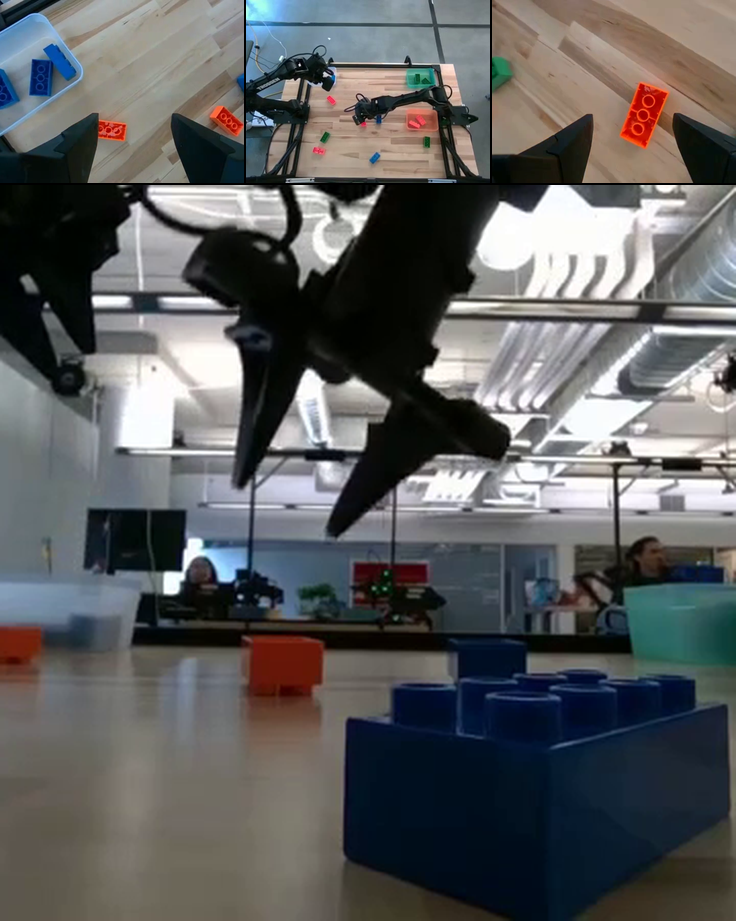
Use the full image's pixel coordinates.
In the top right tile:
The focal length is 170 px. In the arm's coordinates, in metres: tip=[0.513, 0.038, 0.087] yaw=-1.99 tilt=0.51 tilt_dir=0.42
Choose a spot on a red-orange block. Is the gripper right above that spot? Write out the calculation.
Red-orange block: at (644, 115)
Going straight down, the gripper lands at: (654, 108)
Error right in the image ≈ -0.011 m
Error up in the image ≈ -0.008 m
Image right, in the arm's axes = (cos(yaw), sin(yaw)) = (cos(-1.99), sin(-1.99)) = (-0.407, -0.913)
Image up, in the arm's axes = (-sin(yaw), cos(yaw)) = (0.913, -0.407)
Move = error right × image right + error up × image up = -0.011 × (-0.407, -0.913) + (-0.008) × (0.913, -0.407) = (-0.003, 0.013) m
New position = tip + move = (0.513, 0.038) + (-0.003, 0.013) = (0.510, 0.051) m
Distance to move = √((-0.003)² + 0.013²) = 0.013 m
Lined up (within 0.02 m)? 0.013 < 0.02, so yes
